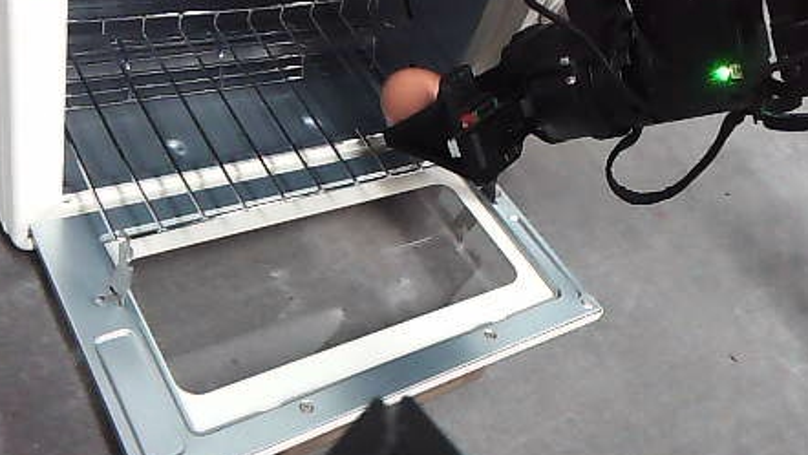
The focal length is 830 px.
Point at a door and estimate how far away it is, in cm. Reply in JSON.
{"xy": [328, 386], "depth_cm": 42.2}
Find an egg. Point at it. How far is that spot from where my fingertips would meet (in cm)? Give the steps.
Where the fingertips would meet: at (400, 419), depth ~ 12.3 cm
Egg: at (412, 92), depth ~ 51.3 cm
Ahead = object depth - fingertip depth = 51.3 - 12.3 = 39.0 cm
Right of the fingertips ~ 1.0 cm
Down from the fingertips ~ -10.9 cm
Distance = sqrt(ahead**2 + right**2 + down**2) = sqrt(39.0**2 + 1.0**2 + (-10.9)**2) = 40.5 cm
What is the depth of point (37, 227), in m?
0.43
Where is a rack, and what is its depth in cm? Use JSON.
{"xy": [200, 92], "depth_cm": 56.7}
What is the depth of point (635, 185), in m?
0.69
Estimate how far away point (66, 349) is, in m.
0.43
